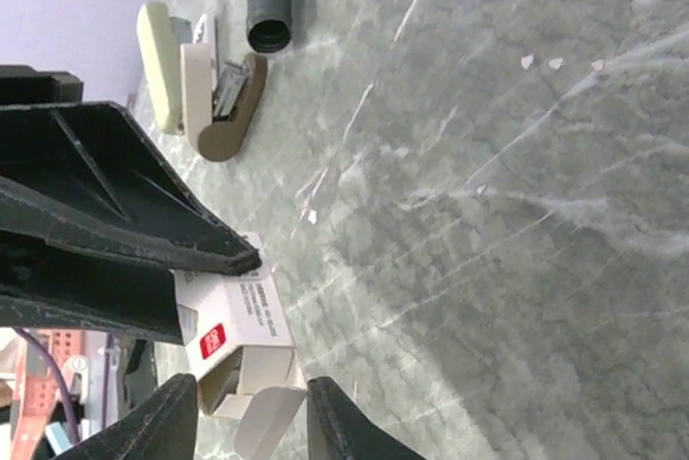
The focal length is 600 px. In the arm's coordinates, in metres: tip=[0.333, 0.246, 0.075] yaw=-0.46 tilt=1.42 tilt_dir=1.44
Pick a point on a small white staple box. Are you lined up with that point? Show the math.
Small white staple box: at (236, 337)
Going straight down, the gripper lands at: (277, 390)
Error right in the image ≈ 0.000 m
Error up in the image ≈ 0.013 m
Image right, in the arm's axes = (cos(yaw), sin(yaw)) = (cos(-0.46), sin(-0.46)) = (0.896, -0.444)
Image up, in the arm's axes = (-sin(yaw), cos(yaw)) = (0.444, 0.896)
Move = error right × image right + error up × image up = 0.000 × (0.896, -0.444) + 0.013 × (0.444, 0.896) = (0.006, 0.012) m
Goal = tip + move = (0.333, 0.246) + (0.006, 0.012) = (0.339, 0.258) m
Distance to move = √(0.006² + 0.012²) = 0.013 m
Lined up (within 0.02 m)? 0.013 < 0.02, so yes
